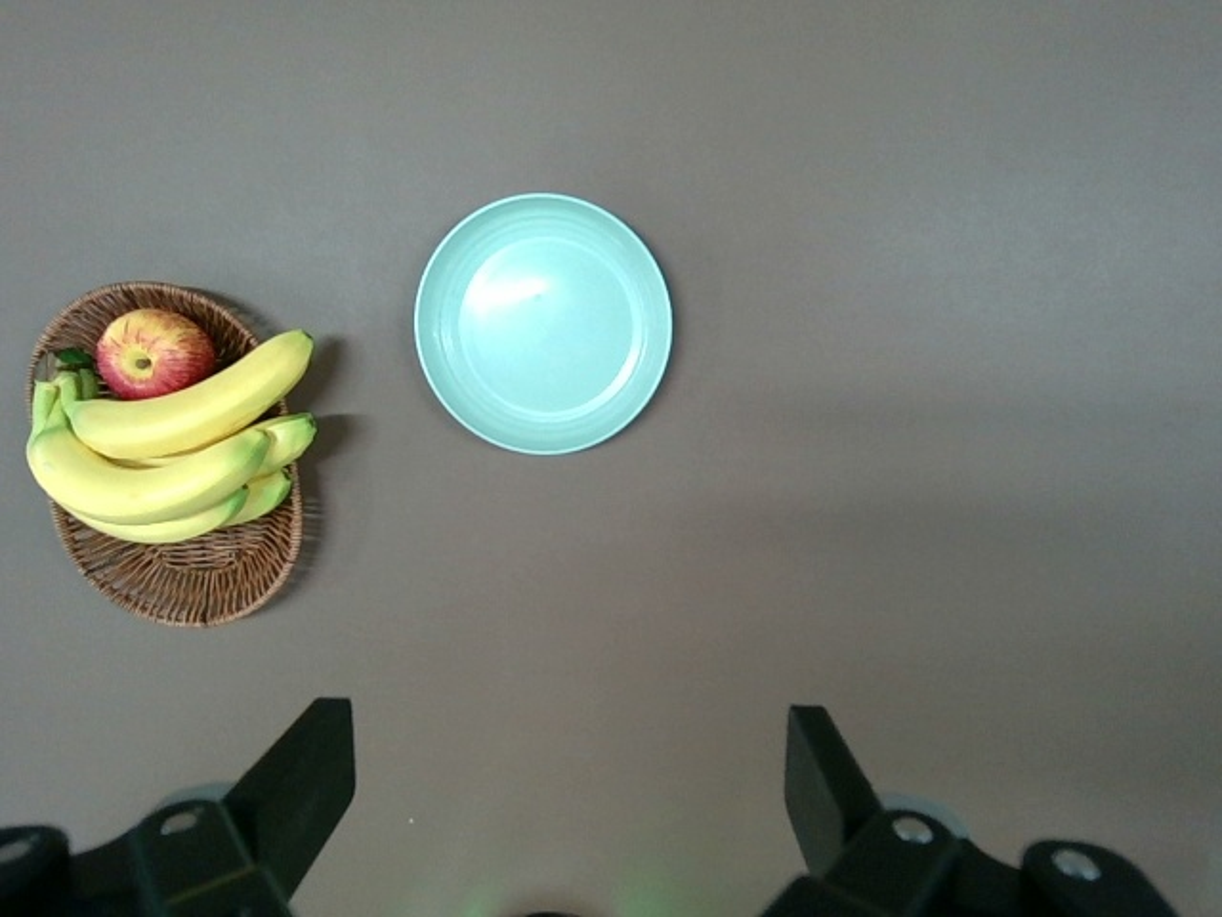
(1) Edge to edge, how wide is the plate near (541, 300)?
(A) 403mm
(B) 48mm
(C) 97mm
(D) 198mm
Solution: D
